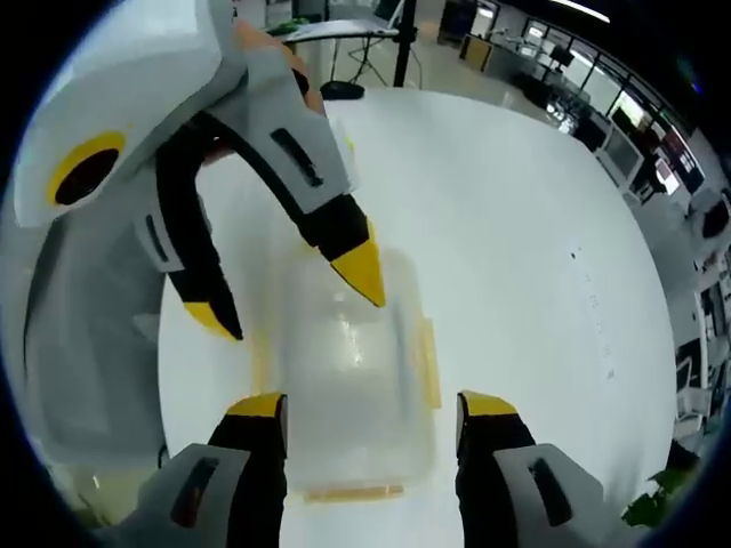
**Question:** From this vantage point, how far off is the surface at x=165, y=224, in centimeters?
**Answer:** I'd estimate 8.5 cm.

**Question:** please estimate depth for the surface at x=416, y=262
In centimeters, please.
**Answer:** It's 25.6 cm away.

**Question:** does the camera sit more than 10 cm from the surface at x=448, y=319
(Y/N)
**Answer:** Y

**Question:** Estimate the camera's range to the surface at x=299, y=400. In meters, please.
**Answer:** 0.192 m, roughly.

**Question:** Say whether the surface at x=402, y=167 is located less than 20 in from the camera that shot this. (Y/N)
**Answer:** Y

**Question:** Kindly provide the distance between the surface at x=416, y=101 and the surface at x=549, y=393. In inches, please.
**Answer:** roughly 23.2 in

